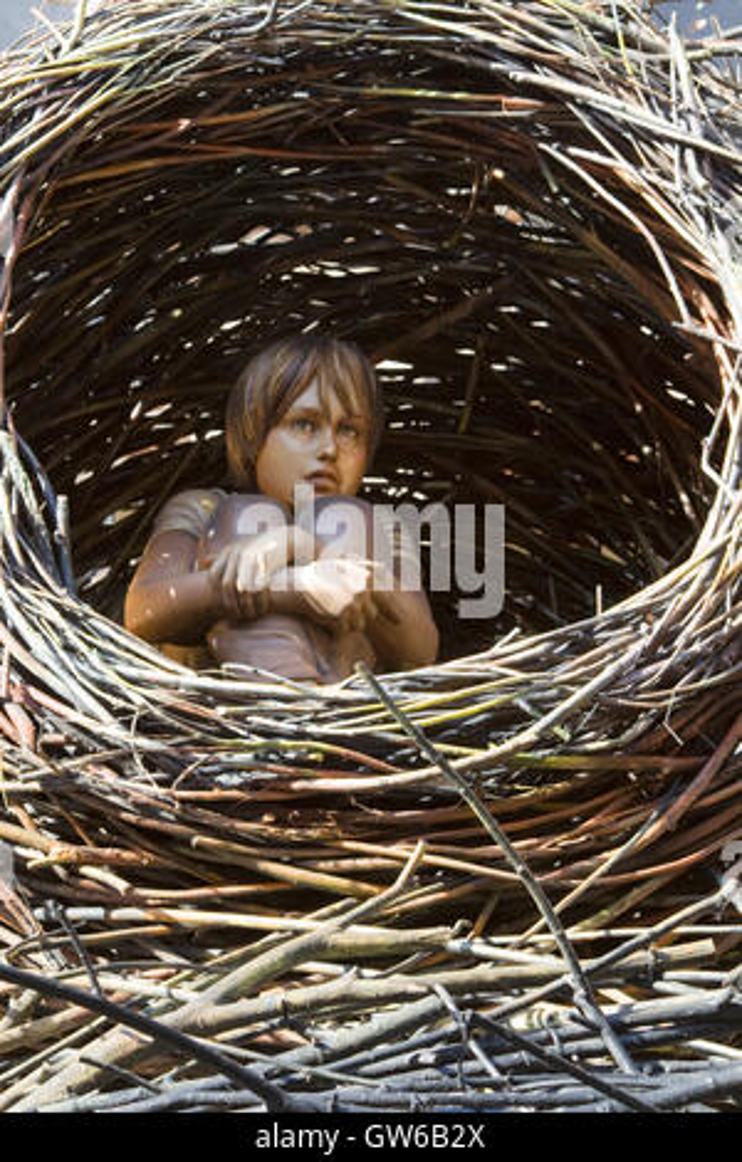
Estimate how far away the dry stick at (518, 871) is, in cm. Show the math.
Endpoints: (376, 677), (634, 1069)
Actual span: about 42.1 cm
Apparent span = sqrt((634 - 376)^2 + (1069 - 677)^2) = 469 px
Focal length: about 3880 px
Depth = focal length * actual span / apparent span = 3880 * 42.1 / 469 = 348.3 cm
